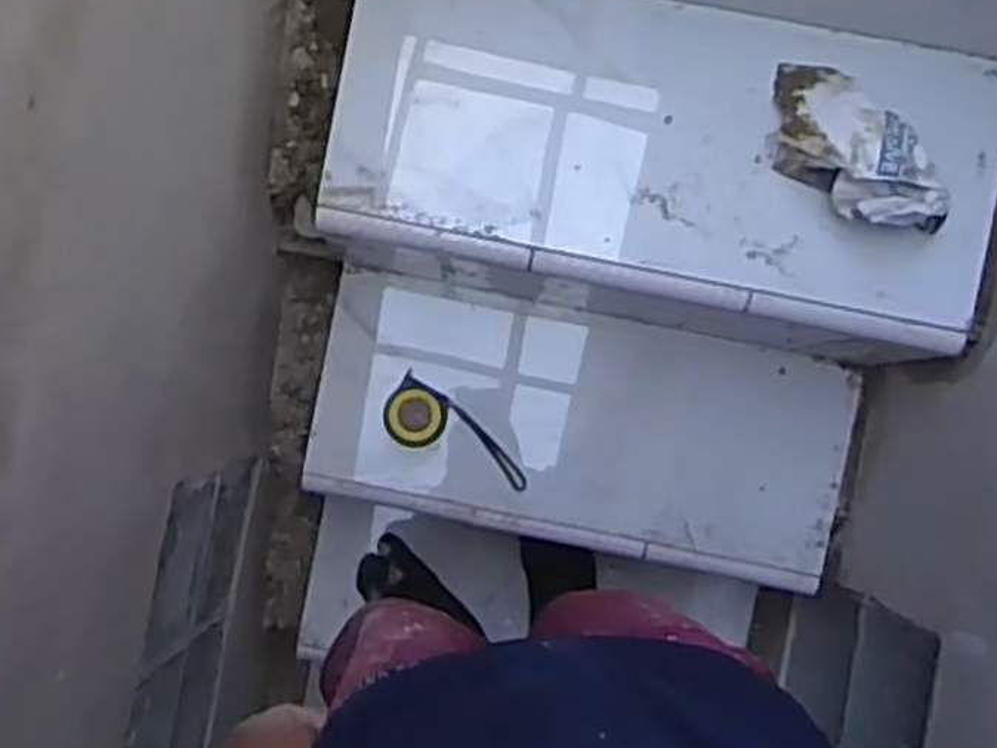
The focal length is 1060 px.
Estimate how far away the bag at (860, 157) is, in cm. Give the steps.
Opposite edges: (773, 94), (947, 215)
True size ≈ 18.4 cm
Size in pixels = √((947 − 773)² + (215 − 94)²) = 212 px
Distance = focal length × true size / size in pixels = 1060 × 18.4 / 212 = 92.0 cm
